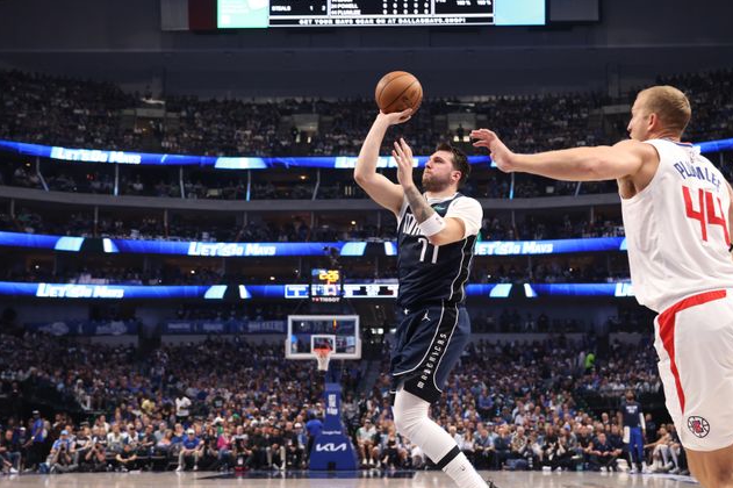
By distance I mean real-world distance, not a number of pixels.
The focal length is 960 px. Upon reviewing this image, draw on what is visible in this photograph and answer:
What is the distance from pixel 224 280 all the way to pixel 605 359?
18815 millimetres

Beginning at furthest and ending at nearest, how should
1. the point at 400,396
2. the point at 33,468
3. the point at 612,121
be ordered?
the point at 612,121 > the point at 33,468 > the point at 400,396

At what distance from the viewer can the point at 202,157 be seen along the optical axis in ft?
161

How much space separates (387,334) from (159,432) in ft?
65.8

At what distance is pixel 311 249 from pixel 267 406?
16.6 m

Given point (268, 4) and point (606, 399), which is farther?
point (268, 4)

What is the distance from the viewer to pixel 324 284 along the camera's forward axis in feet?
97.6

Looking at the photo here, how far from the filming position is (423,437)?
6236 mm

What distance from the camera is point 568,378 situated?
37193 millimetres

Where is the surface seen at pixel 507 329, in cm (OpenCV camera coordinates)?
(686, 416, 4642)

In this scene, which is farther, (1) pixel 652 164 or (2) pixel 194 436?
(2) pixel 194 436

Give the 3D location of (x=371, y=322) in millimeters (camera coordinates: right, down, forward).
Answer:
(239, 3934, 48012)

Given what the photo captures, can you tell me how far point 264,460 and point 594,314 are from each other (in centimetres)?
2766

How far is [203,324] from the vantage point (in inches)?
1825

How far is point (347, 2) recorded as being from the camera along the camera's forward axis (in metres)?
40.7

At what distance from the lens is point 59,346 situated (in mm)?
43396

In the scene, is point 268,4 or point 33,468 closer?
point 33,468

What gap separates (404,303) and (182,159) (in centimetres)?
4360

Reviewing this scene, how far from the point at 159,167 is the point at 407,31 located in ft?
49.9

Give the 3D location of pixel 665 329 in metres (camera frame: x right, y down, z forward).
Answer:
(1.37, 0.39, 4.35)

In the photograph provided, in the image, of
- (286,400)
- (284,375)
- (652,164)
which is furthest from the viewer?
(284,375)

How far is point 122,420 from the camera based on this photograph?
30.7 m

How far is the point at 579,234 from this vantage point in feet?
154
